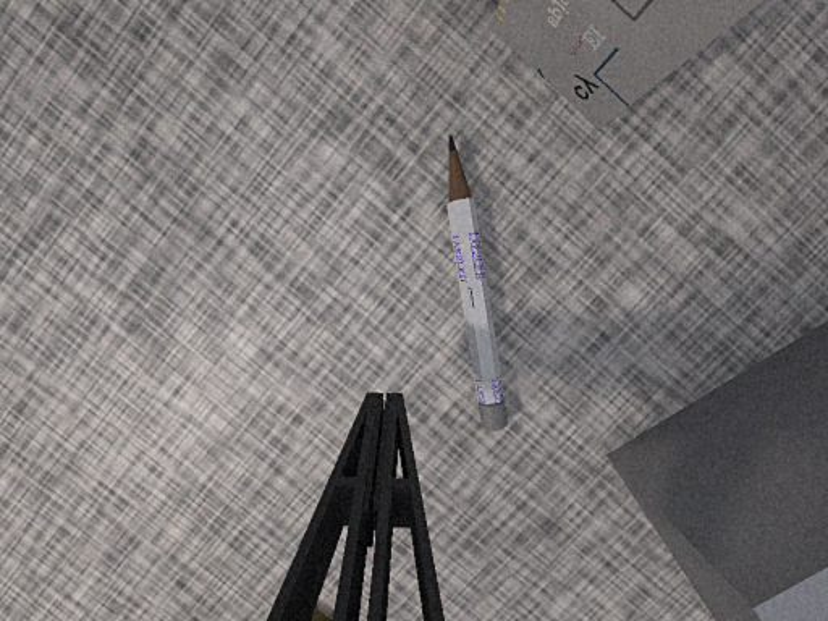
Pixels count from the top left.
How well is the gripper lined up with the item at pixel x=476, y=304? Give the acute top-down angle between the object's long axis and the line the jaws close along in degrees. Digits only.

79

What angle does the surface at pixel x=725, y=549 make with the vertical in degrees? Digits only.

0

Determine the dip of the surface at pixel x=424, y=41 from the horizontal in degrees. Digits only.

0

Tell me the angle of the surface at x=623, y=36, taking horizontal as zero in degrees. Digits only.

90

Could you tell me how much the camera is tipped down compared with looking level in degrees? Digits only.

83

